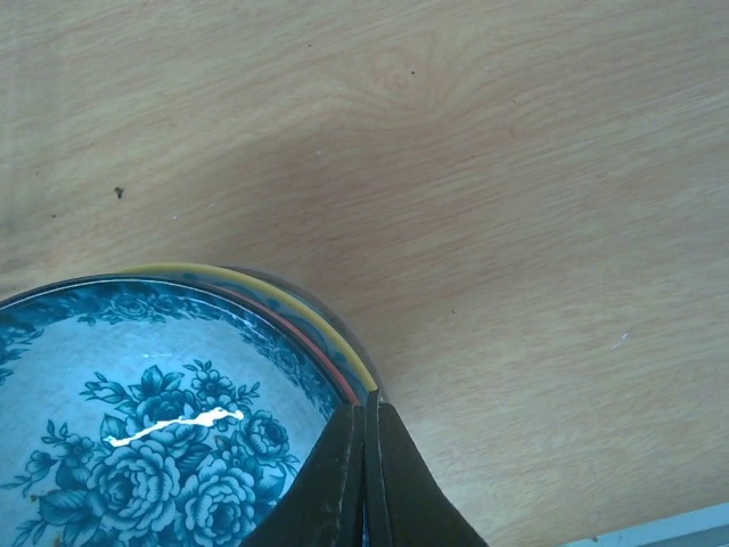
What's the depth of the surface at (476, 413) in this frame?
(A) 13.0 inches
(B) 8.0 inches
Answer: (B) 8.0 inches
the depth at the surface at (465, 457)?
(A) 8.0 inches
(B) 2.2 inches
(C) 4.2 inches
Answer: (A) 8.0 inches
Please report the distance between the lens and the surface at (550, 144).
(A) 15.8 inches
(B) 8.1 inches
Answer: (B) 8.1 inches
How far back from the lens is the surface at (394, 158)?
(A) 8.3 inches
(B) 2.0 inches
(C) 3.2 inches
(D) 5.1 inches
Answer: (A) 8.3 inches
